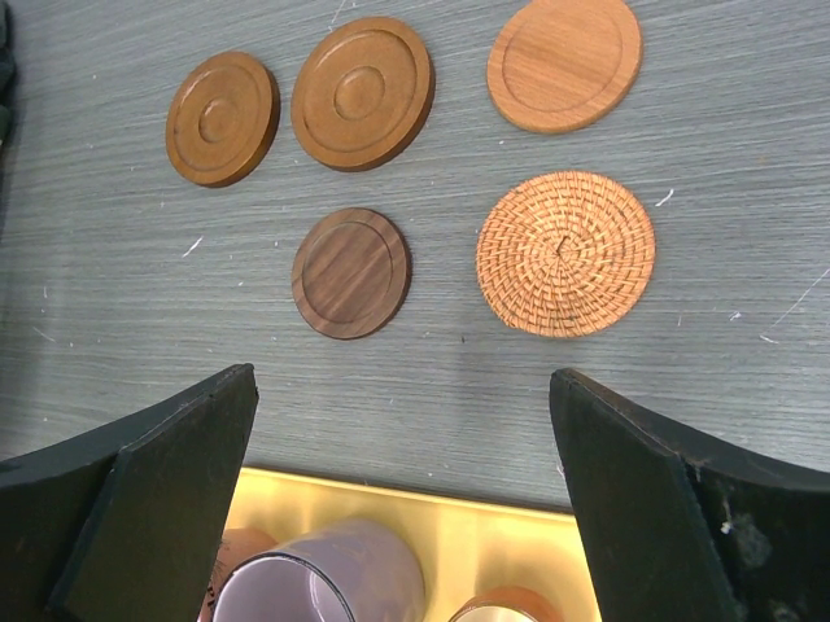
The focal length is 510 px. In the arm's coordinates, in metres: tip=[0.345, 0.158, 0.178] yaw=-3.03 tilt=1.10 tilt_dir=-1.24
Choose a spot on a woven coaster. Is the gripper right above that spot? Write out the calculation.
Woven coaster: at (566, 242)
Going straight down, the gripper lands at: (514, 393)
Error right in the picture ≈ 0.035 m
Error up in the picture ≈ 0.085 m
Picture right, in the arm's axes = (cos(yaw), sin(yaw)) = (cos(-3.03), sin(-3.03)) = (-0.994, -0.111)
Picture up, in the arm's axes = (-sin(yaw), cos(yaw)) = (0.111, -0.994)
Move = error right * picture right + error up * picture up = 0.035 * (-0.994, -0.111) + 0.085 * (0.111, -0.994) = (-0.025, -0.088) m
Target = tip + move = (0.345, 0.158) + (-0.025, -0.088) = (0.320, 0.070) m
Distance to move = sqrt((-0.025)^2 + (-0.088)^2) = 0.091 m
Lined up (within 0.02 m)? 0.091 >= 0.02, so no
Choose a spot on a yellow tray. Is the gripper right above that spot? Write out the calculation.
Yellow tray: at (474, 547)
Going straight down, the gripper lands at: (514, 393)
Error right in the picture ≈ -0.026 m
Error up in the picture ≈ -0.088 m
Picture right, in the arm's axes = (cos(yaw), sin(yaw)) = (cos(-3.03), sin(-3.03)) = (-0.994, -0.111)
Picture up, in the arm's axes = (-sin(yaw), cos(yaw)) = (0.111, -0.994)
Move = error right * picture right + error up * picture up = -0.026 * (-0.994, -0.111) + (-0.088) * (0.111, -0.994) = (0.016, 0.090) m
Target = tip + move = (0.345, 0.158) + (0.016, 0.090) = (0.361, 0.248) m
Distance to move = sqrt(0.016^2 + 0.090^2) = 0.091 m
Lined up (within 0.02 m)? 0.091 >= 0.02, so no
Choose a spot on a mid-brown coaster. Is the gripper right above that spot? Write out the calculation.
Mid-brown coaster: at (223, 117)
Going straight down, the gripper lands at: (514, 393)
Error right in the picture ≈ -0.220 m
Error up in the picture ≈ 0.220 m
Picture right, in the arm's axes = (cos(yaw), sin(yaw)) = (cos(-3.03), sin(-3.03)) = (-0.994, -0.111)
Picture up, in the arm's axes = (-sin(yaw), cos(yaw)) = (0.111, -0.994)
Move = error right * picture right + error up * picture up = -0.220 * (-0.994, -0.111) + 0.220 * (0.111, -0.994) = (0.243, -0.194) m
Target = tip + move = (0.345, 0.158) + (0.243, -0.194) = (0.588, -0.036) m
Distance to move = sqrt(0.243^2 + (-0.194)^2) = 0.311 m
Lined up (within 0.02 m)? 0.311 >= 0.02, so no
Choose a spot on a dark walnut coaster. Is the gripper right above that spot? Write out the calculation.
Dark walnut coaster: at (353, 264)
Going straight down, the gripper lands at: (514, 393)
Error right in the picture ≈ -0.103 m
Error up in the picture ≈ 0.086 m
Picture right, in the arm's axes = (cos(yaw), sin(yaw)) = (cos(-3.03), sin(-3.03)) = (-0.994, -0.111)
Picture up, in the arm's axes = (-sin(yaw), cos(yaw)) = (0.111, -0.994)
Move = error right * picture right + error up * picture up = -0.103 * (-0.994, -0.111) + 0.086 * (0.111, -0.994) = (0.112, -0.074) m
Target = tip + move = (0.345, 0.158) + (0.112, -0.074) = (0.457, 0.084) m
Distance to move = sqrt(0.112^2 + (-0.074)^2) = 0.134 m
Lined up (within 0.02 m)? 0.134 >= 0.02, so no
